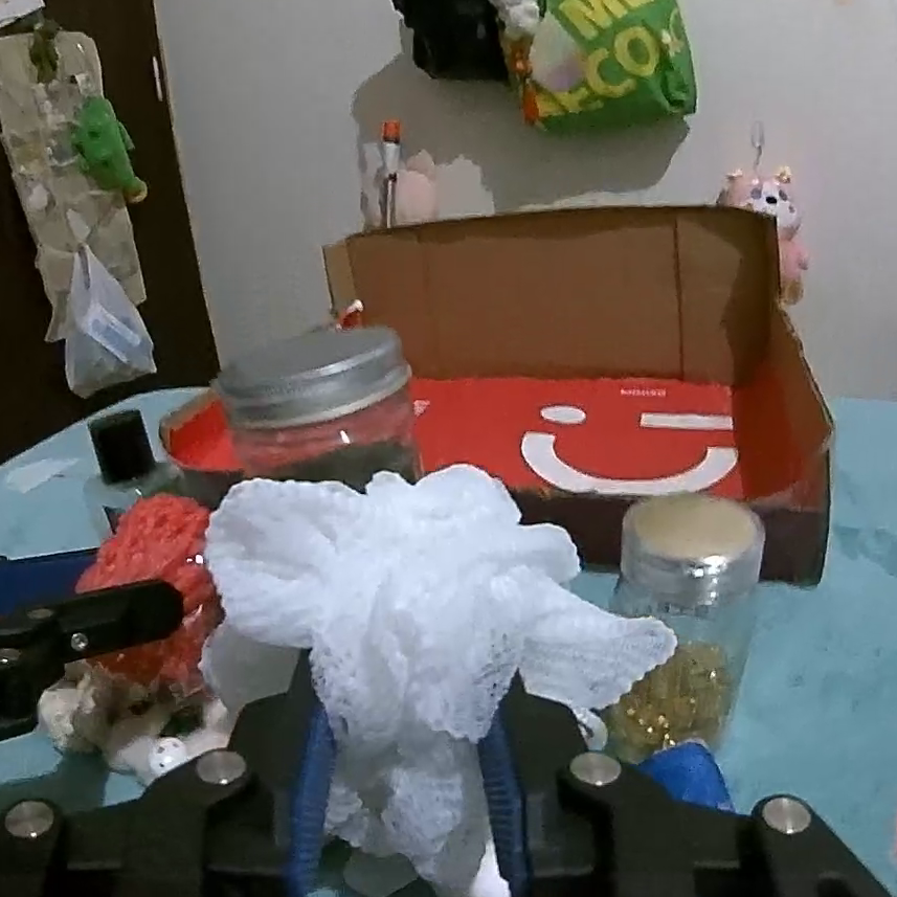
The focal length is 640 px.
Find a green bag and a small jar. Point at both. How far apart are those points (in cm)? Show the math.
Green bag: pixel (608, 59), depth ≈ 87.9 cm
Small jar: pixel (317, 408), depth ≈ 17.0 cm
Gap across the image ≈ 79.7 cm
Depth gap = 87.9 − 17.0 = 70.9 cm
Distance = √(gap across the image² + depth gap²) = √(79.7² + 70.9²) = 106.7 cm
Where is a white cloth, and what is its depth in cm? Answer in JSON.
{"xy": [416, 592], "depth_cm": 10.7}
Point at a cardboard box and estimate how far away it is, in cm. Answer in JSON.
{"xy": [654, 309], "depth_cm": 45.5}
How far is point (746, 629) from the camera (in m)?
0.160
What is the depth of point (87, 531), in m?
0.403
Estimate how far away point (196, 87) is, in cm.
139.8
